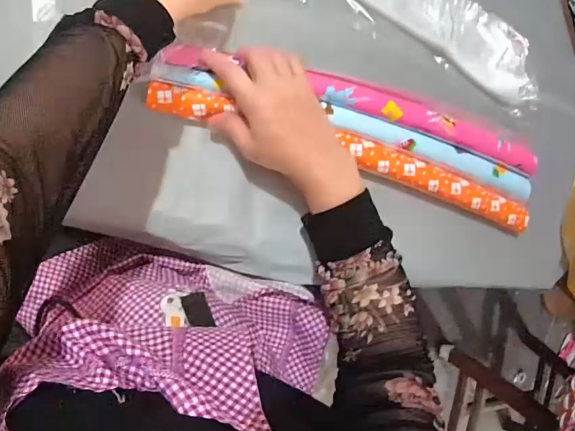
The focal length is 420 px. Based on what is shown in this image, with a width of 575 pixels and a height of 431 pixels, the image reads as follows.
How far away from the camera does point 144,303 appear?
37.0 centimetres

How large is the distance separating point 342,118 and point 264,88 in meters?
0.096

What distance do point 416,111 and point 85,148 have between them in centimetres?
33.0

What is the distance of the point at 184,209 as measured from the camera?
398 mm

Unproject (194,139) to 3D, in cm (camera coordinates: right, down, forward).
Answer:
(-9.1, -7.6, 40.2)

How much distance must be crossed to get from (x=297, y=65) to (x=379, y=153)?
0.394 feet

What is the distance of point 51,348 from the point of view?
0.249 metres

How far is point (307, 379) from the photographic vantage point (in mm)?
445

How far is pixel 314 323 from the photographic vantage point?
0.438 metres

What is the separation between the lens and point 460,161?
1.441 feet

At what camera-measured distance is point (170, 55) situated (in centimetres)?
36.5

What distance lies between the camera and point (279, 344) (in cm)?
45.1

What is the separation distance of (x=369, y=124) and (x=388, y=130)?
0.071 ft

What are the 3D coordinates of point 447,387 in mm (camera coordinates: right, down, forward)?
(443, 427, 968)

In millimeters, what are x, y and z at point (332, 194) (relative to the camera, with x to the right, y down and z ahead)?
(40, -18, 368)

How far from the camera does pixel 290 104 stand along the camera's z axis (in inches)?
13.99
